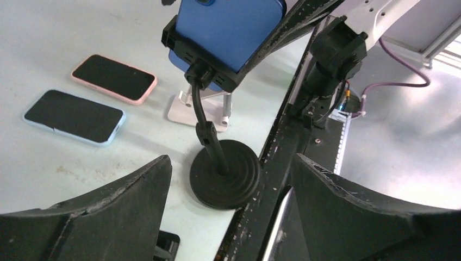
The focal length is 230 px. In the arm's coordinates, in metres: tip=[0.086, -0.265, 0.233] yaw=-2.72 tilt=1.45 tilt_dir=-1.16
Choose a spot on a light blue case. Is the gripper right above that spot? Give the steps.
Light blue case: at (43, 127)
Going straight down, the gripper lands at: (208, 226)
Error right in the image ≈ -0.278 m
Error up in the image ≈ 0.142 m
Image right, in the arm's axes = (cos(yaw), sin(yaw)) = (cos(-2.72), sin(-2.72)) = (-0.912, -0.409)
Image up, in the arm's axes = (-sin(yaw), cos(yaw)) = (0.409, -0.912)
Move = error right × image right + error up × image up = -0.278 × (-0.912, -0.409) + 0.142 × (0.409, -0.912) = (0.312, -0.016) m
New position = tip + move = (0.086, -0.265) + (0.312, -0.016) = (0.398, -0.281) m
Distance to move = √(0.312² + (-0.016)²) = 0.312 m
Lined up (within 0.02 m)? 0.312 ≥ 0.02, so no
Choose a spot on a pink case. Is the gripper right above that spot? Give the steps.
Pink case: at (135, 103)
Going straight down, the gripper lands at: (208, 226)
Error right in the image ≈ -0.146 m
Error up in the image ≈ 0.206 m
Image right, in the arm's axes = (cos(yaw), sin(yaw)) = (cos(-2.72), sin(-2.72)) = (-0.912, -0.409)
Image up, in the arm's axes = (-sin(yaw), cos(yaw)) = (0.409, -0.912)
Move = error right × image right + error up × image up = -0.146 × (-0.912, -0.409) + 0.206 × (0.409, -0.912) = (0.217, -0.128) m
New position = tip + move = (0.086, -0.265) + (0.217, -0.128) = (0.303, -0.393) m
Distance to move = √(0.217² + (-0.128)²) = 0.252 m
Lined up (within 0.02 m)? 0.252 ≥ 0.02, so no
